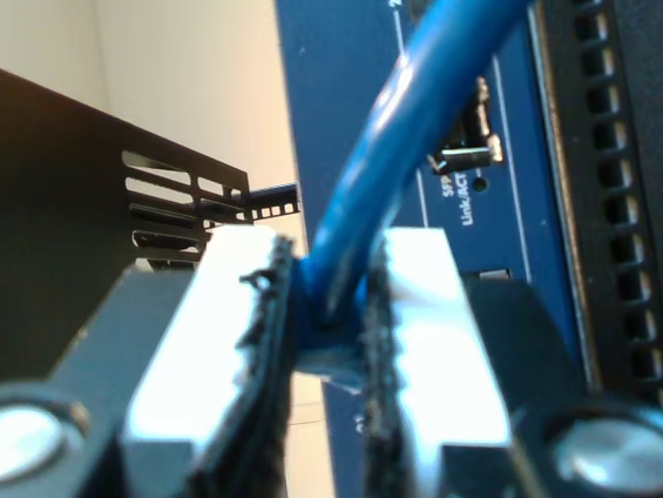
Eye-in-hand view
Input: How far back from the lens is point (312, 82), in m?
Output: 0.133
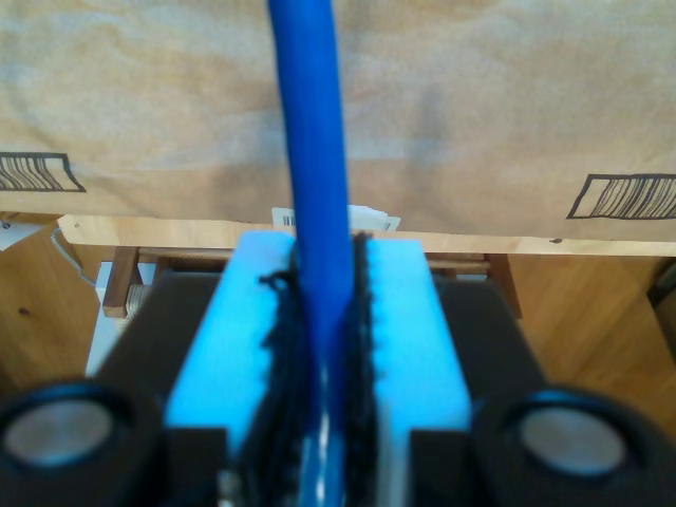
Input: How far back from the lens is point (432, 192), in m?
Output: 0.354
